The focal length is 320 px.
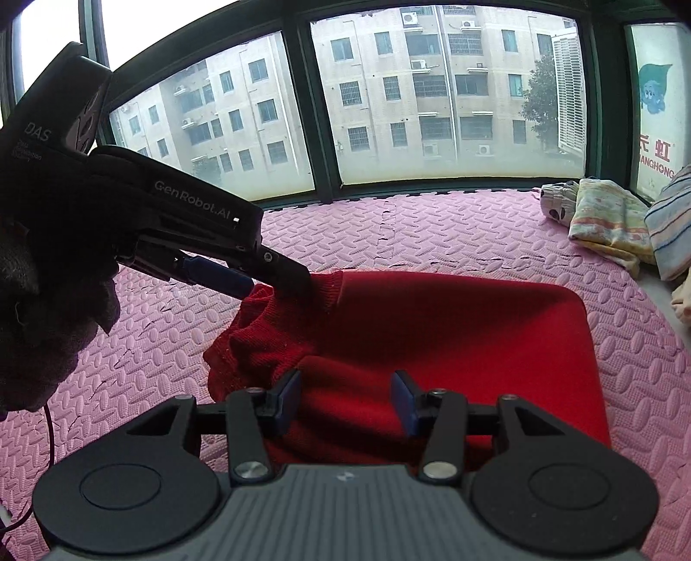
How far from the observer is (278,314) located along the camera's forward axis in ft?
0.653

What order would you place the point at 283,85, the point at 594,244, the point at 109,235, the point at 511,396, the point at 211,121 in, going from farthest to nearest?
the point at 211,121, the point at 283,85, the point at 594,244, the point at 109,235, the point at 511,396

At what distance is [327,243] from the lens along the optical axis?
46.7 cm

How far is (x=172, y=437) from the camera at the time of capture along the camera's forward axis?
0.201 feet

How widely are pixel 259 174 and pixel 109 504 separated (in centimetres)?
74.7

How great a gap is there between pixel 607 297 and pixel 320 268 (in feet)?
1.121

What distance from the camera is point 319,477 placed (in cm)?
5.4

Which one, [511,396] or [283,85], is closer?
[511,396]

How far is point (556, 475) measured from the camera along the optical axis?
0.047 metres

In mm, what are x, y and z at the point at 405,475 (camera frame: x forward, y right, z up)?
(54, 12, -34)

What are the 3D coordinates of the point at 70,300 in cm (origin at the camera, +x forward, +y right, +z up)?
(10.3, -12.1, -0.1)

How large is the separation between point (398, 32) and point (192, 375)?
26.14 inches

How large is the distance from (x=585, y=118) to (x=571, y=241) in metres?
0.399

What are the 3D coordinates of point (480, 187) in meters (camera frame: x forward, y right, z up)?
(0.584, 0.274, 0.225)

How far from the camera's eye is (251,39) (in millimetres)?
480

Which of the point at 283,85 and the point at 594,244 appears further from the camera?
the point at 283,85

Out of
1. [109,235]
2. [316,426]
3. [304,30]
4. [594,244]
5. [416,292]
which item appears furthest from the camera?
[304,30]

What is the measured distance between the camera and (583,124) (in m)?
0.469

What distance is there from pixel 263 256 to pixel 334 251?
285 mm

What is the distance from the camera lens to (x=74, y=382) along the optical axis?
0.949 ft

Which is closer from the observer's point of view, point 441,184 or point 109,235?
point 109,235

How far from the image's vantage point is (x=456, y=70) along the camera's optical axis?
48.3cm

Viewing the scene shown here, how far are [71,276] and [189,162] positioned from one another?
731mm
